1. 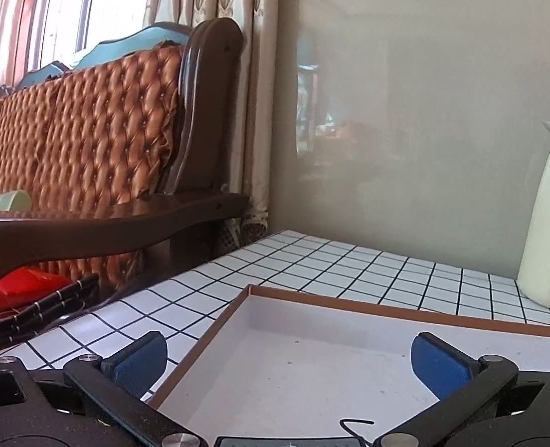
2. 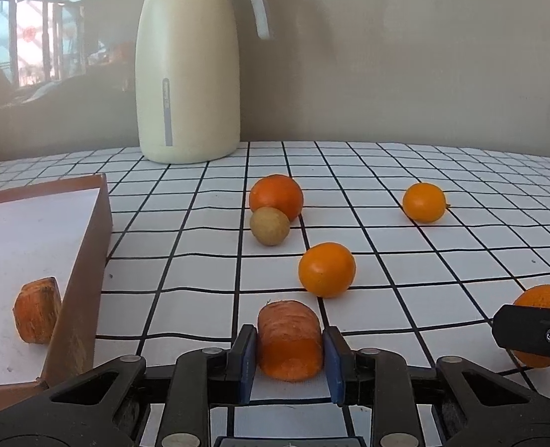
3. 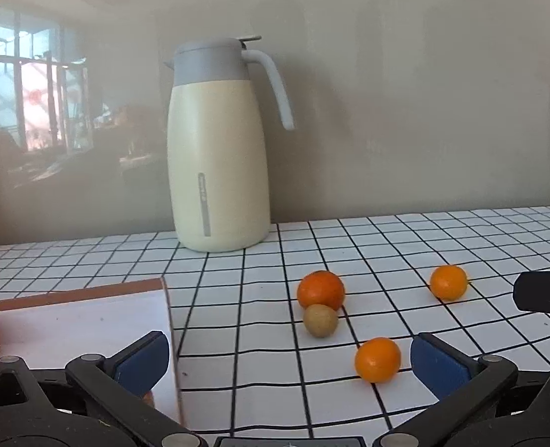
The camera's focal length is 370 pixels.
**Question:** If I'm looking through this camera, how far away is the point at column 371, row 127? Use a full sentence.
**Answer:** The camera depth at the point at column 371, row 127 is 56.8cm.

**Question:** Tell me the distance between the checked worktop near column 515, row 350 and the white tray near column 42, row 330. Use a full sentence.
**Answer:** The white tray near column 42, row 330 lies at a distance from the checked worktop near column 515, row 350 of about 40.1cm.

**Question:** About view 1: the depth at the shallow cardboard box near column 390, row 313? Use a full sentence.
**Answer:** Relative to the camera, the shallow cardboard box near column 390, row 313 sits at a depth of 30.6cm.

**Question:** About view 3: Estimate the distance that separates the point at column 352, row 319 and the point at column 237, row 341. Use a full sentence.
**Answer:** The distance from the point at column 352, row 319 to the point at column 237, row 341 is 10.1cm.

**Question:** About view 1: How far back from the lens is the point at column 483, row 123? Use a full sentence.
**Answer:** From where the picture was taken, the point at column 483, row 123 is about 53.6cm away.

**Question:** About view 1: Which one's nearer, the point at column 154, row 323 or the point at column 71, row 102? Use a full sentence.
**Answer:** Of the point at column 154, row 323 and the point at column 71, row 102, the camera is closer to the point at column 154, row 323.

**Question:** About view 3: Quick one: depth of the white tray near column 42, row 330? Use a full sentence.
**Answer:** Measured from the camera, the white tray near column 42, row 330 is 27.8cm away.

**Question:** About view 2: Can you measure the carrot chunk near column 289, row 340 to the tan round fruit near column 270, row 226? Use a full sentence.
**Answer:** The distance of the carrot chunk near column 289, row 340 from the tan round fruit near column 270, row 226 is about 12.4cm.

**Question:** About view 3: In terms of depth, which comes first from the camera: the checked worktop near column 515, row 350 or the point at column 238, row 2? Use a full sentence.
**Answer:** When the checked worktop near column 515, row 350 and the point at column 238, row 2 are compared by distance to the camera, the closer is the checked worktop near column 515, row 350.

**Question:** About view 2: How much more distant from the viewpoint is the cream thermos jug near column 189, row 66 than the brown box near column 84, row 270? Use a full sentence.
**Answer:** The distance from the camera to the cream thermos jug near column 189, row 66 exceeds that to the brown box near column 84, row 270 by 21.9cm.

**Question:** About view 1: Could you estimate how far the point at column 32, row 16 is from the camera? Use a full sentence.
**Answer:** The point at column 32, row 16 sits 138.5cm from the camera.

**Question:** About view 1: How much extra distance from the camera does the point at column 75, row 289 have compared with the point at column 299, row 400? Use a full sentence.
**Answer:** Relative to the point at column 299, row 400, the point at column 75, row 289 is further back by 32.2cm.

